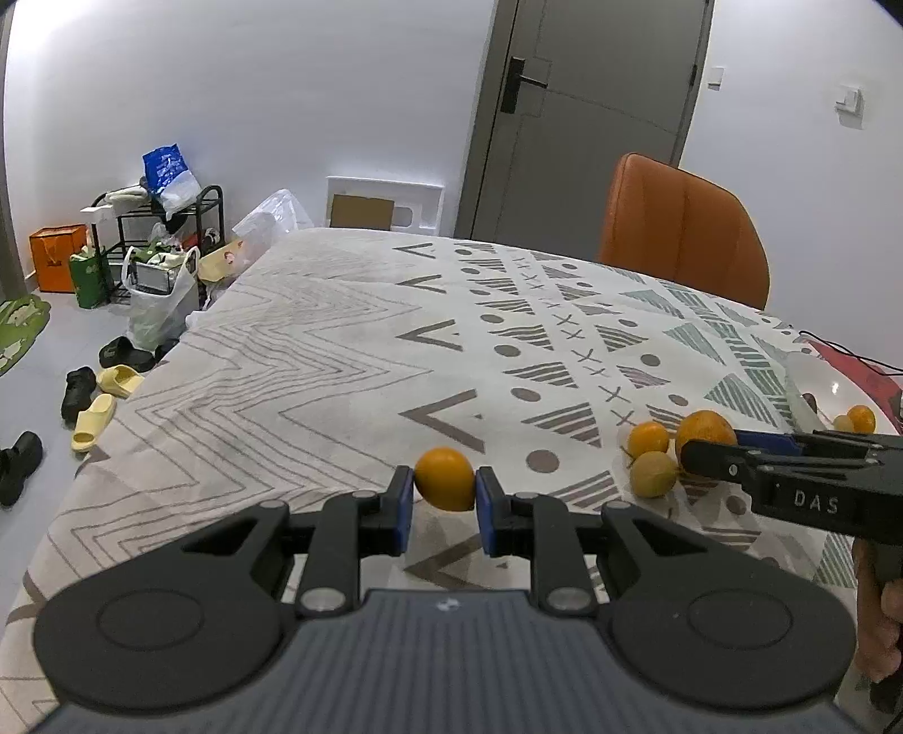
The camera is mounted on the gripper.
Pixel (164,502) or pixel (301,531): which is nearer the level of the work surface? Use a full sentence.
Of pixel (164,502) and pixel (301,531), pixel (164,502) is lower.
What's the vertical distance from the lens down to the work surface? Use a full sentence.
The camera is 15.5 cm above the work surface.
